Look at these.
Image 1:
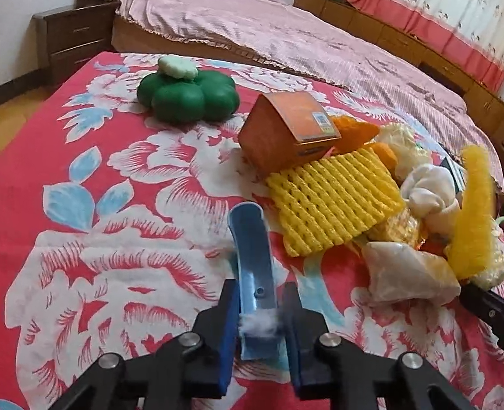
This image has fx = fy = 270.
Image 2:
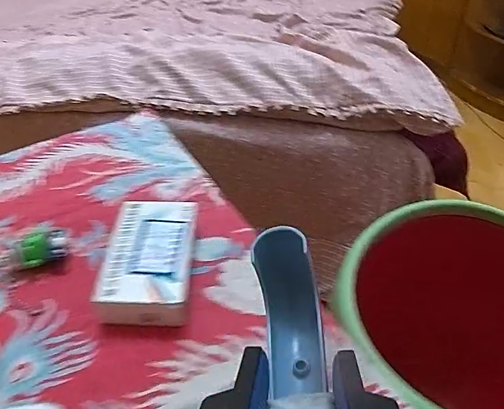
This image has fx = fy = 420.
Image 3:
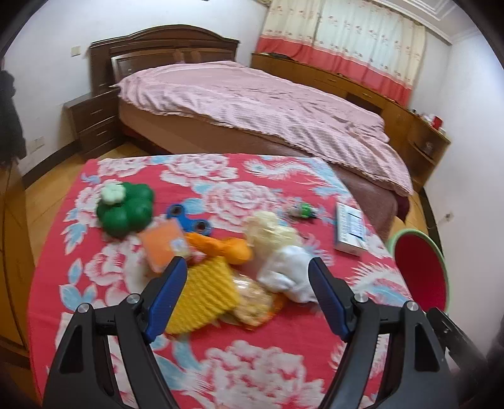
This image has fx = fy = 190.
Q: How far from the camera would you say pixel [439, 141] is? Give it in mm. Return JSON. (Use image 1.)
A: {"answer_mm": 618}
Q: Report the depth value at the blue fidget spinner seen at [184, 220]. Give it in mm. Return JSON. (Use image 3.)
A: {"answer_mm": 243}
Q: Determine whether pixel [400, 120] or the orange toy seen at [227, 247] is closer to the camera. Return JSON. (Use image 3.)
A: {"answer": "orange toy seen at [227, 247]"}
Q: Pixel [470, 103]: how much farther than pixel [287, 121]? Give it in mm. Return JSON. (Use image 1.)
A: {"answer_mm": 1802}
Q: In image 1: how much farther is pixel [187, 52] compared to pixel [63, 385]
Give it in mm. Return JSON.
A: {"answer_mm": 852}
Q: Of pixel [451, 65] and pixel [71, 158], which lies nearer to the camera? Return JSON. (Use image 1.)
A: {"answer": "pixel [71, 158]"}
